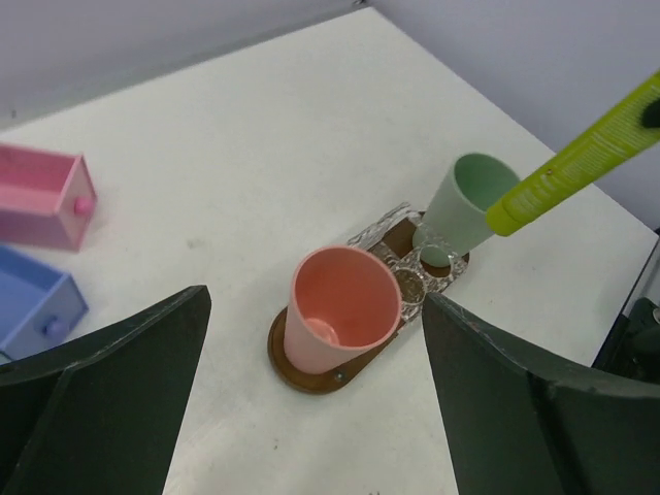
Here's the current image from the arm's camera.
<question>How far into the scene is point column 569, row 299, counting from the camera? No need to be exact. Don't use digits.</question>
<answer>Five hundred sixty-seven millimetres.</answer>
<question>Is point column 365, row 171 farther from the camera than point column 498, row 220? True or false?</question>
<answer>True.</answer>
<question>Depth check: which is nearer the camera, point column 432, row 466 or point column 396, row 159?</question>
<answer>Point column 432, row 466.</answer>
<question>In the actual world, point column 396, row 159 is how far from point column 432, row 466? No need to be exact. Don't use digits.</question>
<answer>Four hundred nineteen millimetres.</answer>
<question>Give the depth of point column 56, row 47 relative to the camera. No need to be exact. Don't use digits.</question>
<answer>Four hundred ninety-three millimetres.</answer>
<question>distance camera point column 472, row 146
No need to be exact. Don't use digits.</question>
<answer>Six hundred eighty-four millimetres.</answer>
<question>Tell me how far it is between point column 365, row 171 and point column 498, row 220. No need to be exact. Don't use digits.</question>
<answer>Two hundred ninety-six millimetres.</answer>
